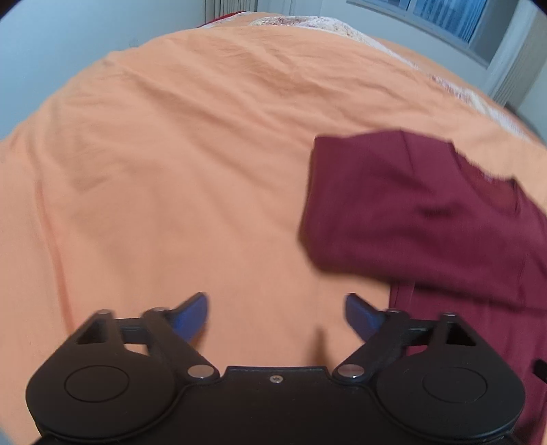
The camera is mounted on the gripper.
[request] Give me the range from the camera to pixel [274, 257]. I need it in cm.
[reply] 20.6 cm
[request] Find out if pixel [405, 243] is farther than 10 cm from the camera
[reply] Yes
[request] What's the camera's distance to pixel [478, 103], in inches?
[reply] 19.3 in
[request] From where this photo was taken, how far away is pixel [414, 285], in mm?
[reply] 199 mm
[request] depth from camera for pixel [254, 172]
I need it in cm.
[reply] 24.5 cm
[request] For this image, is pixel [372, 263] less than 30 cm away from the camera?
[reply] Yes
